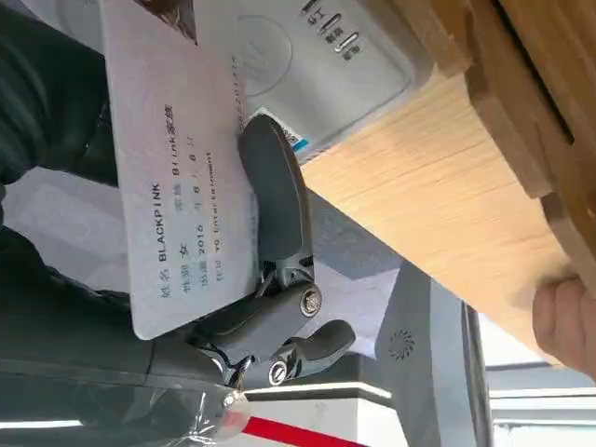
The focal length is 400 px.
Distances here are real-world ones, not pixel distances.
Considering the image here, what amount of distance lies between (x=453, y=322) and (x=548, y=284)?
107.8cm

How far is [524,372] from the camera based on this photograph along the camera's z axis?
10.006ft

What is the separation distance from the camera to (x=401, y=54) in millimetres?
128

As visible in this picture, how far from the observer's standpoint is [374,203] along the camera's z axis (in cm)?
24.0

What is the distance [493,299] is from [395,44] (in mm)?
271

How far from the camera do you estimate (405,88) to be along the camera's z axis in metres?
0.137

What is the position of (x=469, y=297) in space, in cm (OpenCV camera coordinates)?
(14.0, 6.1, 33.2)

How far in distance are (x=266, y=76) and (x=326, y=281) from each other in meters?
2.043

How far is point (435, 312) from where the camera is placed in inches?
48.27

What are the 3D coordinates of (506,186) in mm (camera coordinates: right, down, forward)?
(110, -19, 216)

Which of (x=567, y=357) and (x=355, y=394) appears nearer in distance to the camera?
(x=567, y=357)

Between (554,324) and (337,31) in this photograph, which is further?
(554,324)

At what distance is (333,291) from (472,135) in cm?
210.2

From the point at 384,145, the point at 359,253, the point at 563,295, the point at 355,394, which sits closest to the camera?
the point at 384,145

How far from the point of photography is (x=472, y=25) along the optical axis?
0.071 metres

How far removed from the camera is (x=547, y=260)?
0.893ft

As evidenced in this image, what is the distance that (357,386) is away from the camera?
10.194ft

